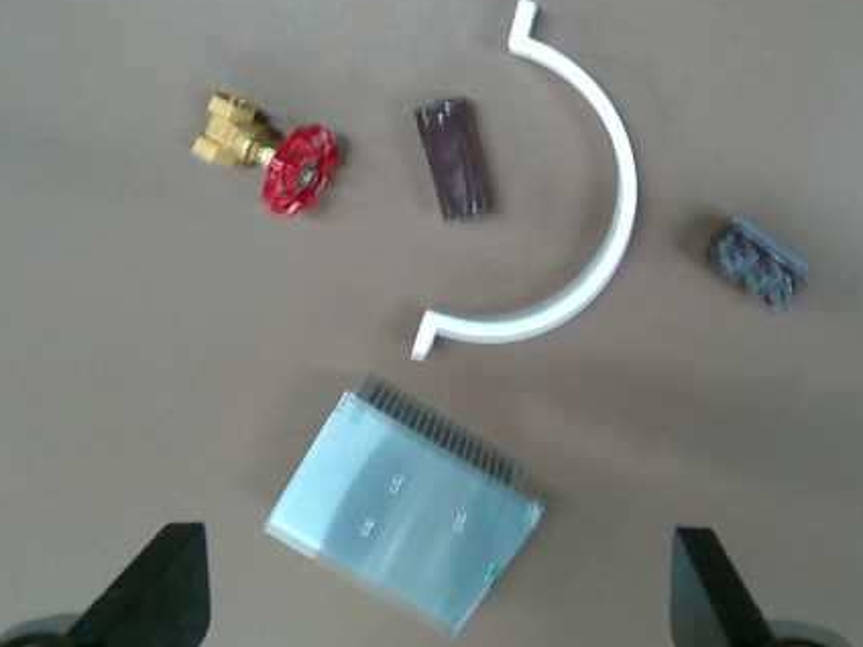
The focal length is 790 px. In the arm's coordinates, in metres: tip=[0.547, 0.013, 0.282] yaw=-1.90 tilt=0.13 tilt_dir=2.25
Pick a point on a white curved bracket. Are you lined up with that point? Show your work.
White curved bracket: pixel (520, 324)
Spot straight below the gripper: (505, 281)
Gap right in the image ≈ 0.009 m
Gap up in the image ≈ -0.021 m
Image right, in the arm's axes = (cos(yaw), sin(yaw)) = (cos(-1.90), sin(-1.90)) = (-0.323, -0.946)
Image up, in the arm's axes = (-sin(yaw), cos(yaw)) = (0.946, -0.323)
Move = gap right · image right + gap up · image up = 0.009 · (-0.323, -0.946) + (-0.021) · (0.946, -0.323) = (-0.023, -0.002) m
Target = tip + move = (0.547, 0.013) + (-0.023, -0.002) = (0.524, 0.011) m
Length of the move = √((-0.023)² + (-0.002)²) = 0.023 m
Lined up (within 0.02 m)? 0.023 ≥ 0.02, so no
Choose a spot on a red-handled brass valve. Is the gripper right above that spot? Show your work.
Red-handled brass valve: pixel (300, 161)
Spot straight below the gripper: (505, 281)
Gap right in the image ≈ -0.102 m
Gap up in the image ≈ 0.071 m
Image right, in the arm's axes = (cos(yaw), sin(yaw)) = (cos(-1.90), sin(-1.90)) = (-0.323, -0.946)
Image up, in the arm's axes = (-sin(yaw), cos(yaw)) = (0.946, -0.323)
Move = gap right · image right + gap up · image up = -0.102 · (-0.323, -0.946) + 0.071 · (0.946, -0.323) = (0.100, 0.074) m
Target = tip + move = (0.547, 0.013) + (0.100, 0.074) = (0.647, 0.087) m
Length of the move = √(0.100² + 0.074²) = 0.124 m
Lined up (within 0.02 m)? 0.124 ≥ 0.02, so no
